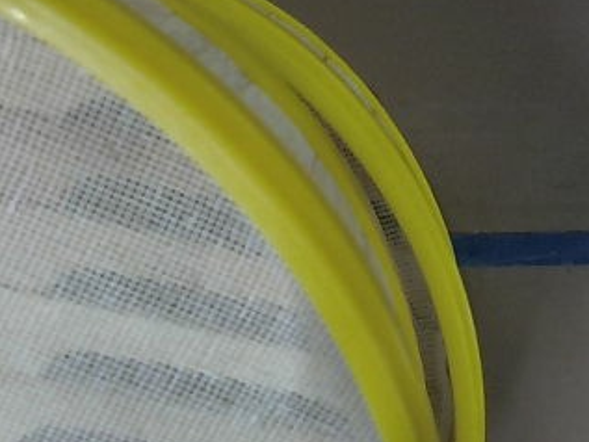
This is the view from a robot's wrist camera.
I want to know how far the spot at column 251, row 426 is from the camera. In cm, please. Approximately 15.6 centimeters.
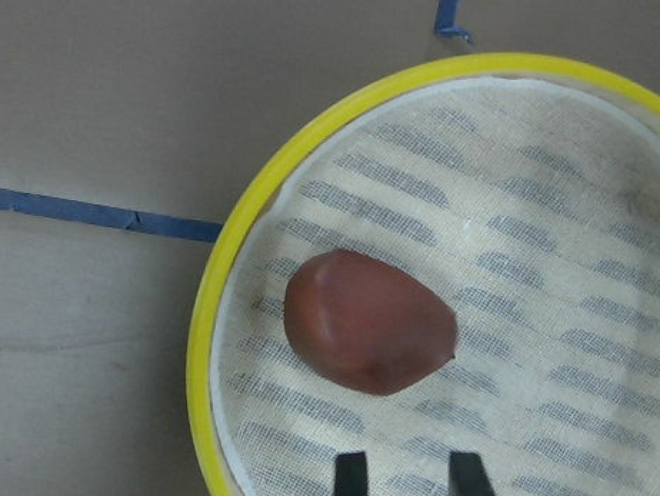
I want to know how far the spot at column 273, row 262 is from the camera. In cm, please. Approximately 28.7 centimeters.
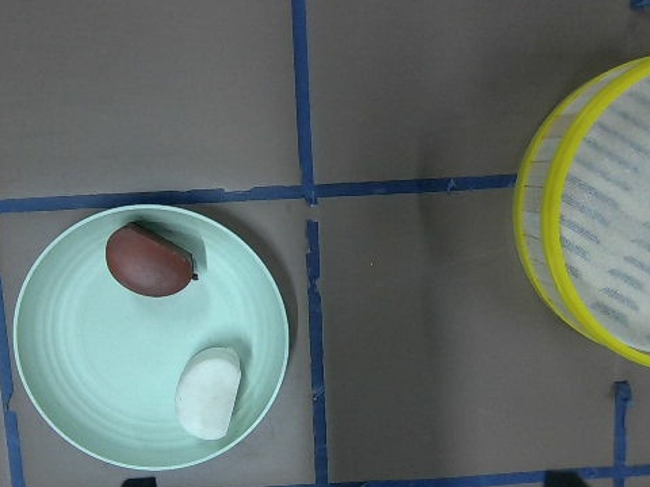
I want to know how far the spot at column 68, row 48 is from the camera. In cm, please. Approximately 45.2 centimeters.
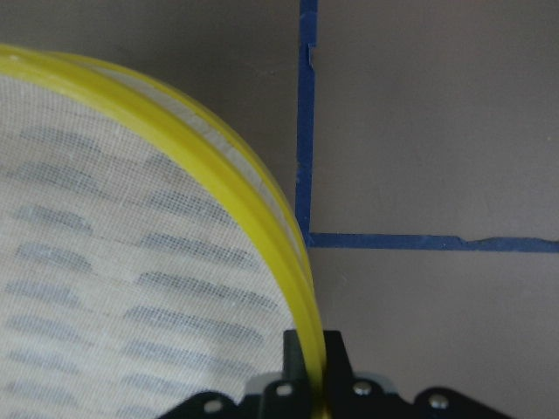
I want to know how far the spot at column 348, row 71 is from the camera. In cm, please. Approximately 23.9 centimeters.
